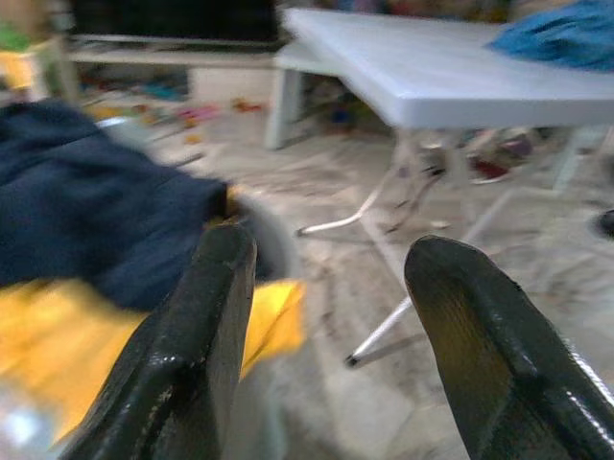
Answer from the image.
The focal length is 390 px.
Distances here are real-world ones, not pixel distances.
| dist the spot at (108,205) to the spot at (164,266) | 68 mm |
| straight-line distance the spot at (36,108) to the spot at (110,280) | 277 mm |
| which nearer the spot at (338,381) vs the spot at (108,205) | The spot at (108,205) |
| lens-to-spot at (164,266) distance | 257 mm |
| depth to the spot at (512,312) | 64 mm |
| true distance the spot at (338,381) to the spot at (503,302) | 972 mm |
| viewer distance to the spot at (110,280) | 257 mm |
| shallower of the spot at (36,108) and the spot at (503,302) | The spot at (503,302) |
